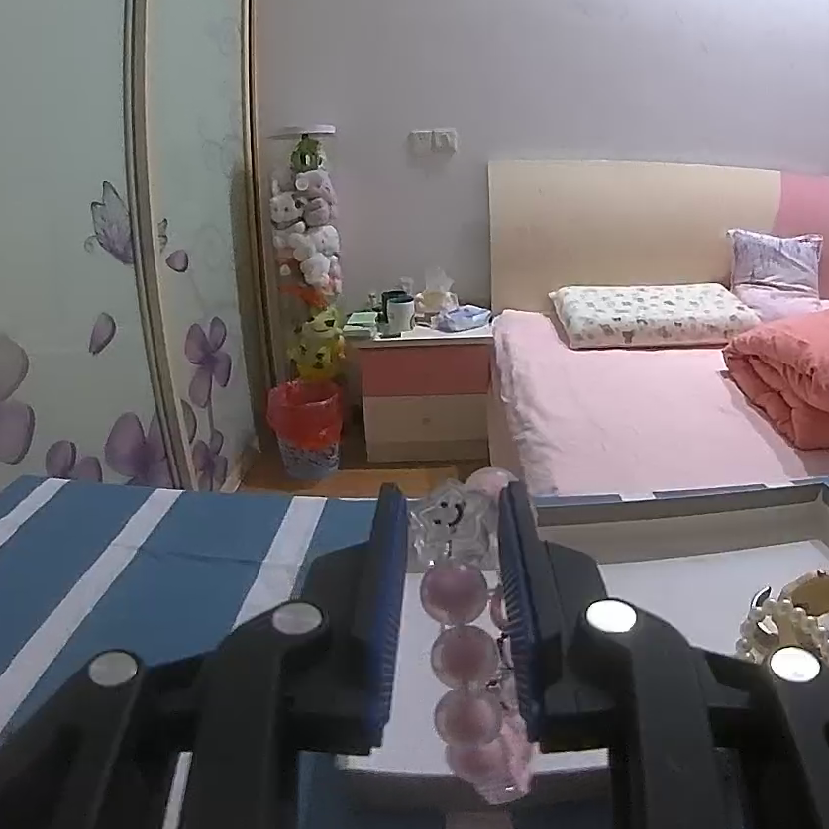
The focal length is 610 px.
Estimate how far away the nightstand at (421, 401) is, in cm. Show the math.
Physical span: about 46.1 cm
Edges: (420, 327), (423, 459)
Span in the image = sqrt((423 - 420)^2 + (459 - 327)^2) = 132 px
Distance from the camera = focal length * physical span / span in the image = 610 * 46.1 / 132 = 213.0 cm
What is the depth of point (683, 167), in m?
2.104
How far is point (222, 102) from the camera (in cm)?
184.6
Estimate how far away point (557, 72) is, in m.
2.071
